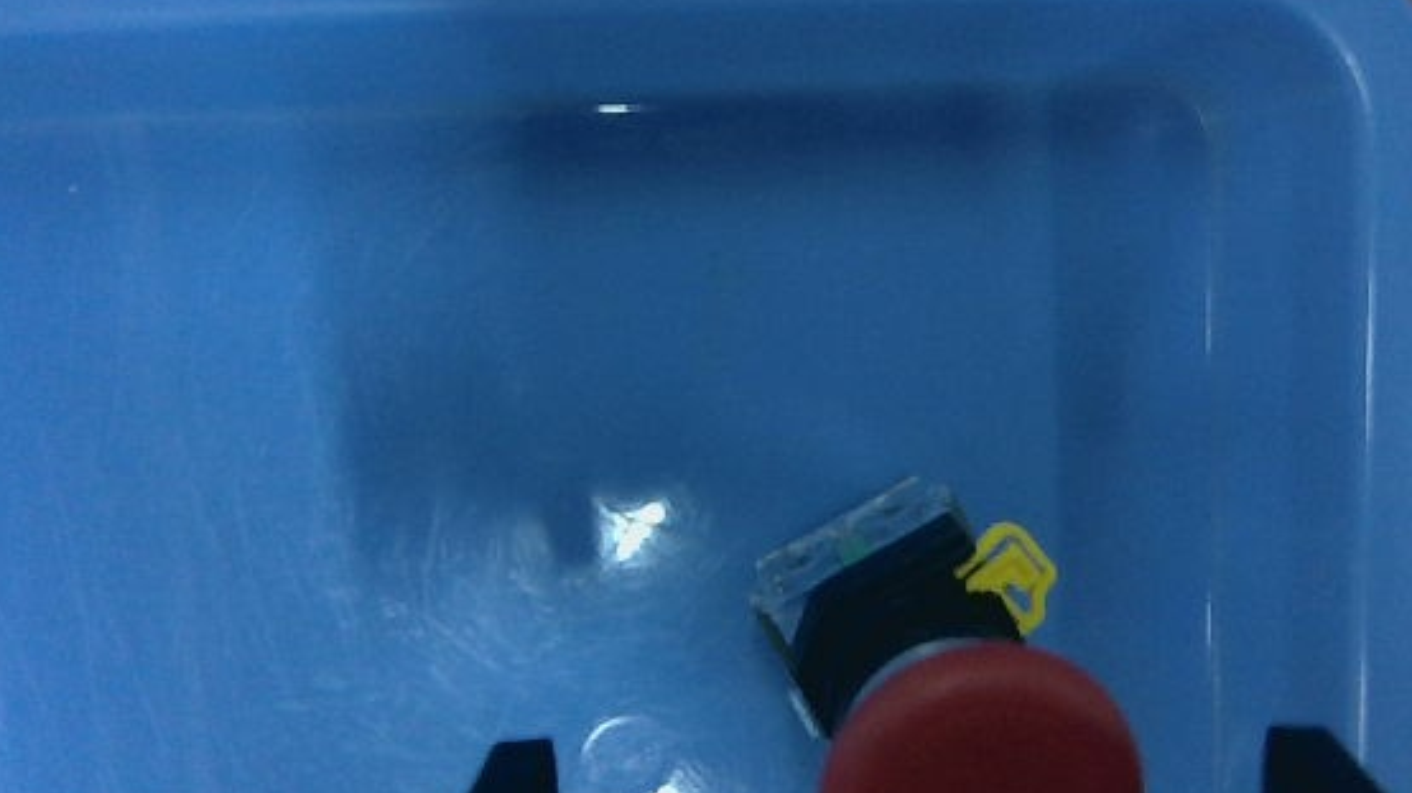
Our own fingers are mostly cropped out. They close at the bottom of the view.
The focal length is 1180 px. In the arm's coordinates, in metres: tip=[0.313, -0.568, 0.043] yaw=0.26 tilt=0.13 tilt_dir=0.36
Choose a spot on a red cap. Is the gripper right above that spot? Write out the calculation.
Red cap: at (982, 791)
Where the gripper would land: (901, 762)
Error right in the picture ~ 0.001 m
Error up in the picture ~ 0.013 m (measured parallel to the ground, though from here the point appears below the landing spot)
Picture right, in the arm's axes = (cos(yaw), sin(yaw)) = (cos(0.26), sin(0.26)) = (0.966, 0.257)
Picture up, in the arm's axes = (-sin(yaw), cos(yaw)) = (-0.257, 0.966)
Move = error right * picture right + error up * picture up = 0.001 * (0.966, 0.257) + 0.013 * (-0.257, 0.966) = (-0.002, 0.013) m
New position = tip + move = (0.313, -0.568) + (-0.002, 0.013) = (0.311, -0.555) m
Distance to move = sqrt((-0.002)**2 + 0.013**2) = 0.013 m
Lined up (within 0.02 m)? 0.013 < 0.02, so yes
